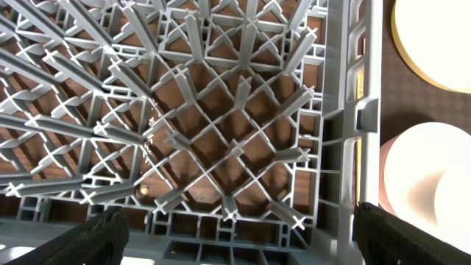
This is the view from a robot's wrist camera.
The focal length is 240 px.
From the wrist cam's point of view, where is the grey plastic lattice dish rack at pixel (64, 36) relative to the gripper's aim, horizontally and vertically?
(A) 19.5 cm to the right, 5.3 cm up
(B) 19.5 cm to the left, 5.3 cm down
(C) 19.5 cm to the right, 5.3 cm down
(D) 19.5 cm to the left, 5.3 cm up
Answer:
D
How far in front of the end effector tip, along its axis, is the grey plastic lattice dish rack?
(A) 21.6 cm
(B) 10.4 cm
Answer:
A
